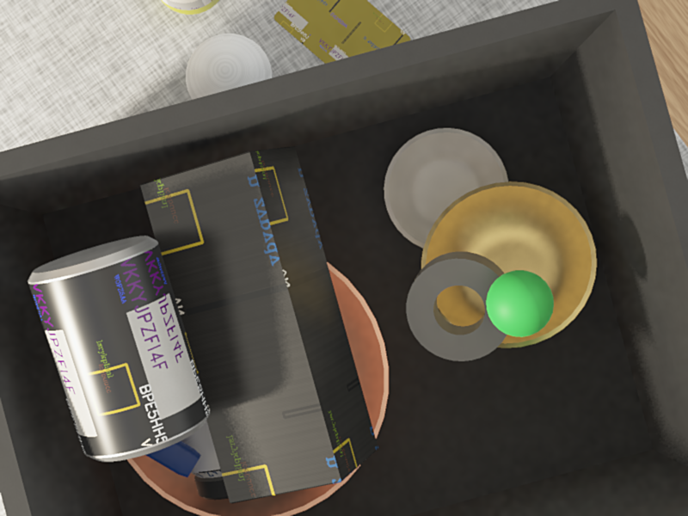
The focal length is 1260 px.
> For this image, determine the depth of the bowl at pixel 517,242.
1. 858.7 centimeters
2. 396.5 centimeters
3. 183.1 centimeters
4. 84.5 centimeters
4
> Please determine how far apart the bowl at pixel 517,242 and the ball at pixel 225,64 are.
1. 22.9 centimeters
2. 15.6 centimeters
1
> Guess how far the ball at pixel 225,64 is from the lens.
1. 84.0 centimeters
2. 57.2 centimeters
1
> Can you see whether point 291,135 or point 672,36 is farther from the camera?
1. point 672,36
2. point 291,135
1
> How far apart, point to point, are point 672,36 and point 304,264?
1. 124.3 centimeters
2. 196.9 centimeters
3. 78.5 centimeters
1
